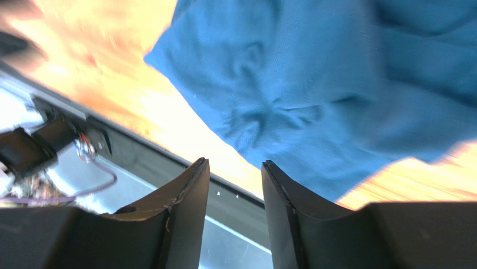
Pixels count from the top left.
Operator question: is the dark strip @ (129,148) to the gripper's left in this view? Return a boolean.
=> true
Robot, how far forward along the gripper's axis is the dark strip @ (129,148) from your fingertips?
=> I'd say 188 mm.
